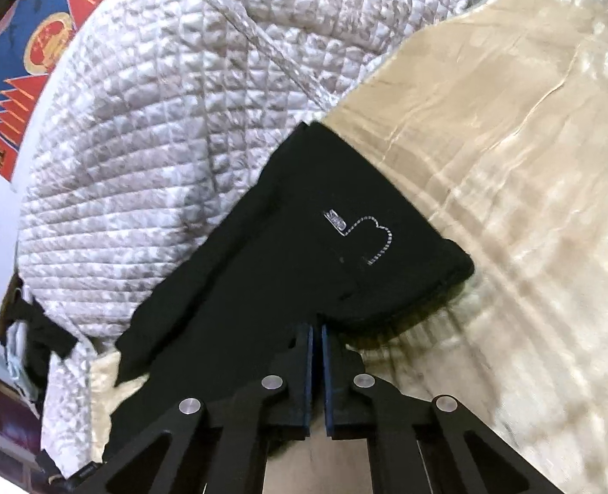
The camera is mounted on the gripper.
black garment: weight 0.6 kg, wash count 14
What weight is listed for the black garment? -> 0.6 kg
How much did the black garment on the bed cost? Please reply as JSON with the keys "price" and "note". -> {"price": null, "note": "The photo doesn't show what the black garment cost, so I can't tell."}
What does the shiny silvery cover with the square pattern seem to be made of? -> It seems to be made of quilted, padded fabric.
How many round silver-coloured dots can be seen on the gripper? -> There are four round silver-coloured dots on the gripper.
Between the spot seen at 316,253 and the small white stitched logo seen at 368,236, how far is it? Roughly is fine. -> about 43 mm
